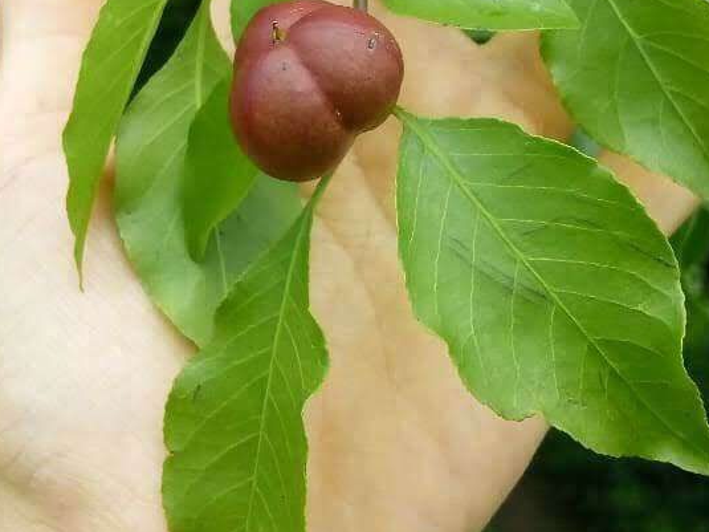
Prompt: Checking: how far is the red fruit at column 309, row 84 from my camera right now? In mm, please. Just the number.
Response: 241

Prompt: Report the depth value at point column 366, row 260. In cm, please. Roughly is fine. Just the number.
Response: 35

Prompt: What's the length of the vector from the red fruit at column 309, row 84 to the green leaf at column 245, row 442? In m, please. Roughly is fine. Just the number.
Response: 0.06

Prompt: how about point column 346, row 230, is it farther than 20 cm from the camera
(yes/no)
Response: Yes

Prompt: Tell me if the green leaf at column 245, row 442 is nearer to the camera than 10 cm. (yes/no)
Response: No

